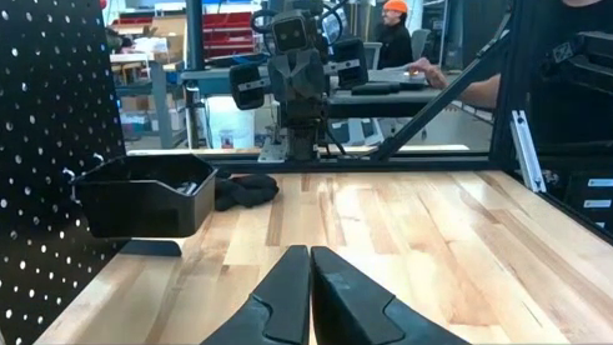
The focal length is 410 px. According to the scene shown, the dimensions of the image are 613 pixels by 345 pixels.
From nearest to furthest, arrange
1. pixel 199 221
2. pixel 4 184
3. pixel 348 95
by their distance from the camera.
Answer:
1. pixel 4 184
2. pixel 199 221
3. pixel 348 95

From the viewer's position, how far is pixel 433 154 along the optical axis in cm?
79.7

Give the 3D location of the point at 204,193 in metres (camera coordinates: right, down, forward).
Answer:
(-0.093, 0.019, 0.360)

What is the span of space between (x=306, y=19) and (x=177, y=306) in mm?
403

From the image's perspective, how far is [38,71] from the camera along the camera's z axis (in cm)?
30.8

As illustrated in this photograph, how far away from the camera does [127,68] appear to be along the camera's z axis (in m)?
2.99

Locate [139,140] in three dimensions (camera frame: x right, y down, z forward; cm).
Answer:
(-142.2, -27.1, 333.9)

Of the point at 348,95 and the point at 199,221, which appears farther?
the point at 348,95

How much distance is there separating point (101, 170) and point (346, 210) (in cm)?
34.1

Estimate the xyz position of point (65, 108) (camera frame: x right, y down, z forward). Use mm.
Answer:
(-214, -57, 344)

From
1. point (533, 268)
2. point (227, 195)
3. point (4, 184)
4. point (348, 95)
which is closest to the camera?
point (4, 184)

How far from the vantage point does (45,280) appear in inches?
12.23

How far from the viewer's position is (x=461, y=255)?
18.48 inches

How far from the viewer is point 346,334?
7.1cm

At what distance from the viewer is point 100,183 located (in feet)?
1.05

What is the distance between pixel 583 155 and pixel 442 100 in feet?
0.93

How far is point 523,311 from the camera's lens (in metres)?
0.37

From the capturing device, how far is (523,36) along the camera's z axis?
0.69 m

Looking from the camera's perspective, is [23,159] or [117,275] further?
[117,275]

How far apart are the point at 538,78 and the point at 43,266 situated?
0.81m

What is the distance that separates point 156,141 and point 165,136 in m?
0.50
